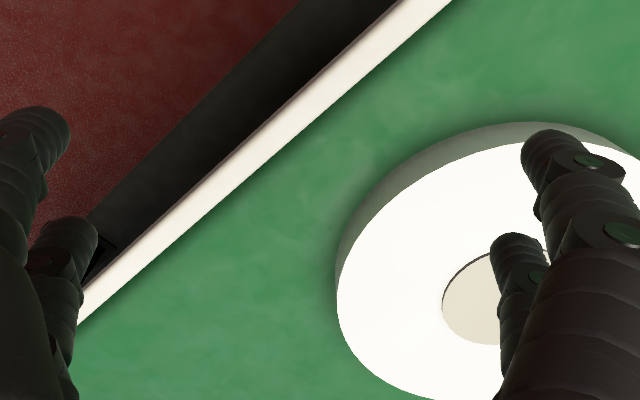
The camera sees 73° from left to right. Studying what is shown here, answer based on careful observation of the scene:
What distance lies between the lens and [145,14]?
94.9 centimetres

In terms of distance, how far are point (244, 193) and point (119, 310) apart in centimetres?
17.9

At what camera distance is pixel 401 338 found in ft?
1.242

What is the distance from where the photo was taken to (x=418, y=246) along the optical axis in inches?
12.89

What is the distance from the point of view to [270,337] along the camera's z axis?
16.77 inches

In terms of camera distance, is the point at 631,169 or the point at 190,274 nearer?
the point at 631,169

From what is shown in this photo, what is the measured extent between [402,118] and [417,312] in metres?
0.164

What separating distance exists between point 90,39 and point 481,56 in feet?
3.171

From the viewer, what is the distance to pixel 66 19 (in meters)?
0.952

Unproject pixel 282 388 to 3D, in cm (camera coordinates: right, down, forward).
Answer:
(-4.1, 20.5, 46.7)

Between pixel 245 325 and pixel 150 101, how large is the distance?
804 mm

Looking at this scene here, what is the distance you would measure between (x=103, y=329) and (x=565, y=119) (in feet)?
1.454

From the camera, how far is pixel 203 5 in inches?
37.05

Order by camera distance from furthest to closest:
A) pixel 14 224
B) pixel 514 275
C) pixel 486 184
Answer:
pixel 486 184, pixel 514 275, pixel 14 224

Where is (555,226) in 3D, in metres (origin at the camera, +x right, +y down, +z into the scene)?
(0.048, 0.005, 0.088)

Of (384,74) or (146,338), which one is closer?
(384,74)

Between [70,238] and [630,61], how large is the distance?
0.347 metres

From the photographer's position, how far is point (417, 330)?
1.226 ft

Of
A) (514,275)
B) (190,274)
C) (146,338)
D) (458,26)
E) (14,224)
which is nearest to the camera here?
(14,224)

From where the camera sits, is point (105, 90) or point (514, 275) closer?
point (514, 275)

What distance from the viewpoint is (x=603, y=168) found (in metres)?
0.102

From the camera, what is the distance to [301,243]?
0.368 metres

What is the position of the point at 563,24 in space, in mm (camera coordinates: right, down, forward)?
(159, -114, 280)
